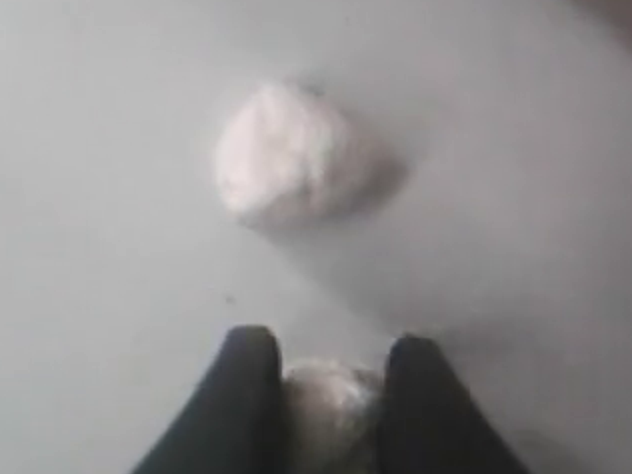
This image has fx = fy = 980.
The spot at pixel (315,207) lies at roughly 5.1 inches from the camera.
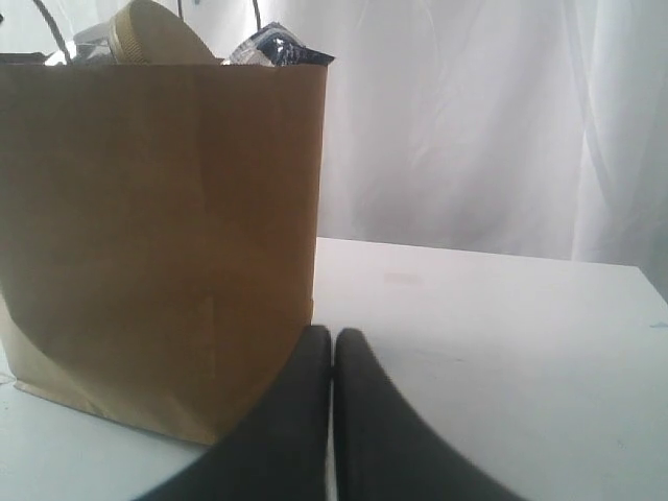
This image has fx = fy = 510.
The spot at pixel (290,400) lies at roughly 3.3 inches from the camera.
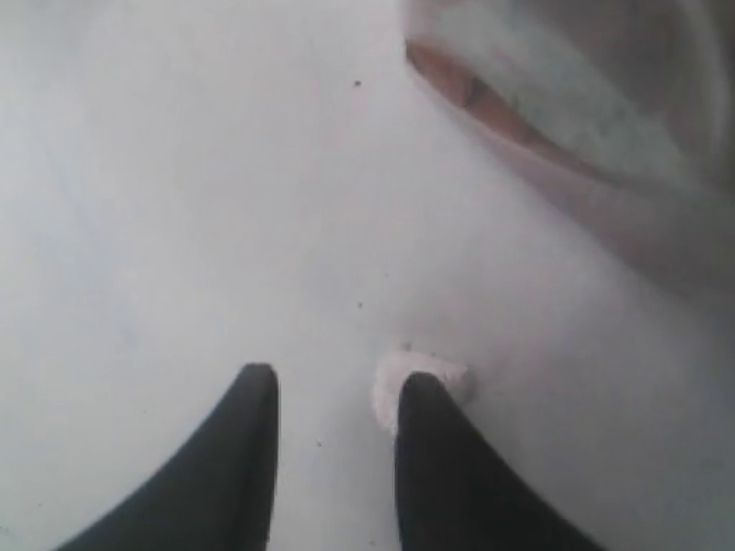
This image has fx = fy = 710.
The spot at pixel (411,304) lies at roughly 5.9 inches from the camera.
